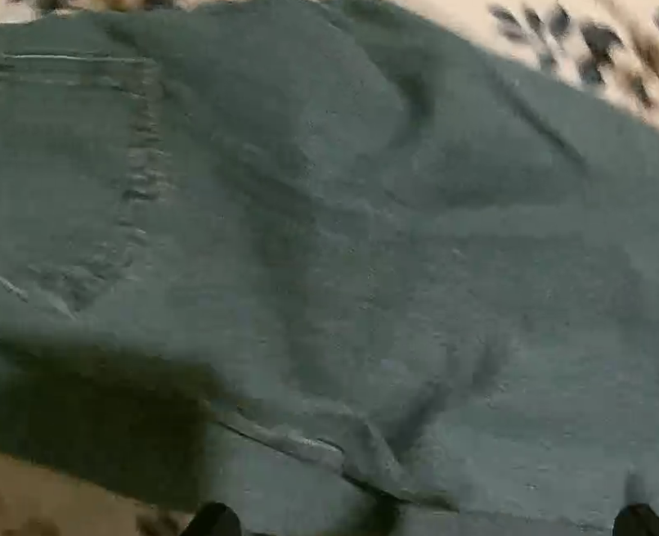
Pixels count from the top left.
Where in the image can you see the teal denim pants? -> (x=380, y=284)
